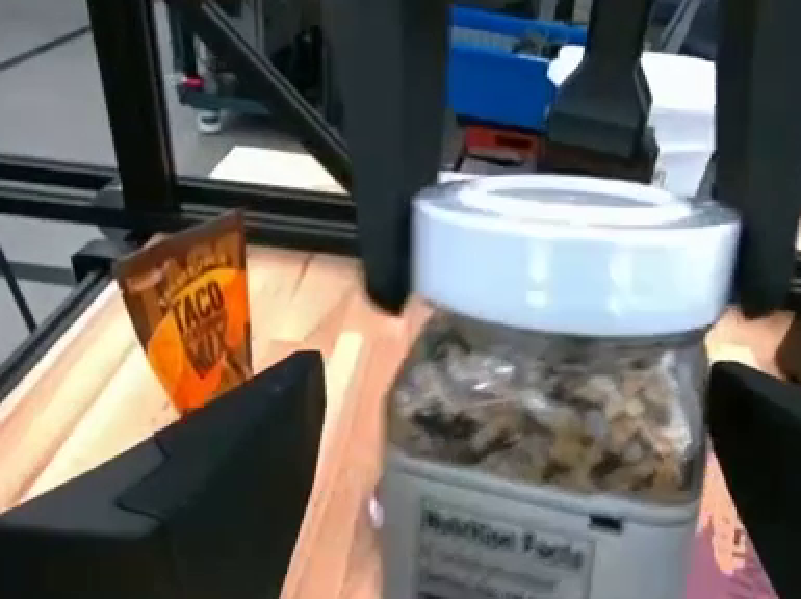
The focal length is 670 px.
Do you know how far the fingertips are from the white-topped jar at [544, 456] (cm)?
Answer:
3.1 cm.
